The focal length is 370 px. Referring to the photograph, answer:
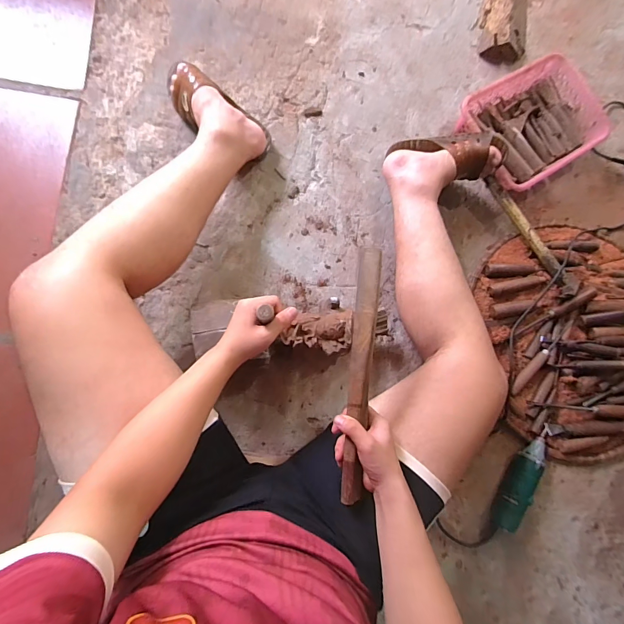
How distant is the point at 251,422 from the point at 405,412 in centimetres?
28.5

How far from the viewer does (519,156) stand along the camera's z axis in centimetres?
77.6

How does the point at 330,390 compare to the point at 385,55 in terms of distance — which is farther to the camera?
the point at 385,55

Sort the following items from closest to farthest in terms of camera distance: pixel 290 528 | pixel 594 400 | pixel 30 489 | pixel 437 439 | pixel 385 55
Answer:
1. pixel 290 528
2. pixel 437 439
3. pixel 30 489
4. pixel 594 400
5. pixel 385 55

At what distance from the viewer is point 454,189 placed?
31.81 inches

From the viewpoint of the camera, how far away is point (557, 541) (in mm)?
702

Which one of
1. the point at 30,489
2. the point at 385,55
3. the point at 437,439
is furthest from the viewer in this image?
the point at 385,55

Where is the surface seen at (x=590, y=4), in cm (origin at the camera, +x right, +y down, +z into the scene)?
(65.9, -72.6, 88.1)

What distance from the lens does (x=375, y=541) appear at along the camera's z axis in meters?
0.473

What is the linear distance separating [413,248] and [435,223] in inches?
2.50

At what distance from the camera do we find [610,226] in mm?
812

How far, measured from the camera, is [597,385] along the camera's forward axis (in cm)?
74.6

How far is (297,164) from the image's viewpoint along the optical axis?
2.566 ft

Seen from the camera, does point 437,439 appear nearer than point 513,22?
Yes

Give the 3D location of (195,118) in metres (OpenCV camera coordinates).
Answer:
(-0.217, -0.359, 0.693)

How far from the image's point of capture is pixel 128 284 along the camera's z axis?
55.3cm

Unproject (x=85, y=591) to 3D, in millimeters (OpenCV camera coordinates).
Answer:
(-175, 216, 279)

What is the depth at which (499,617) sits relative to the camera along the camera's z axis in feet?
2.169

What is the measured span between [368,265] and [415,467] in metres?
0.295

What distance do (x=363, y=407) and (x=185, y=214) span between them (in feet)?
1.338

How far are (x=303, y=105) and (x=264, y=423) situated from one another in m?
0.666

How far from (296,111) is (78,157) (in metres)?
0.451
